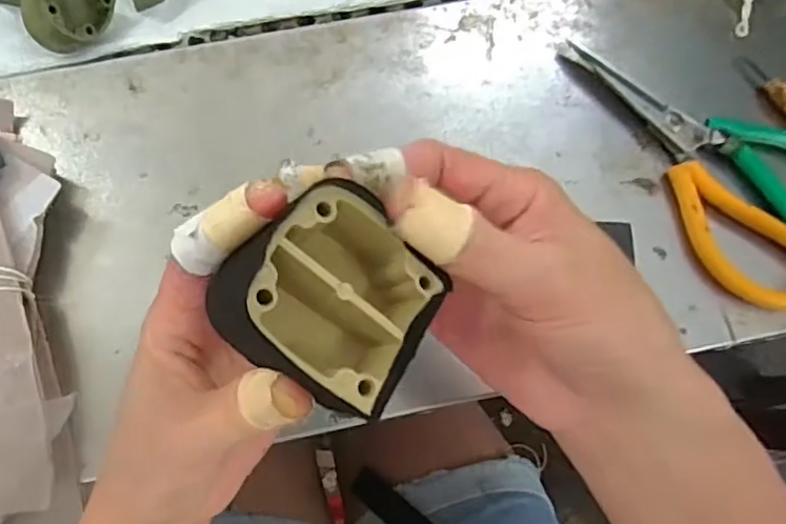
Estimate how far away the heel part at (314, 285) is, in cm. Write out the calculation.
Edge pixels: (222, 262), (406, 372)
Actual size ≈ 6.7 cm
Size in pixels = √((406 - 222)² + (372 - 262)²) = 214 px
Focal length ≈ 610 px
Depth = focal length · actual size / size in pixels = 610 · 6.7 / 214 = 19.1 cm
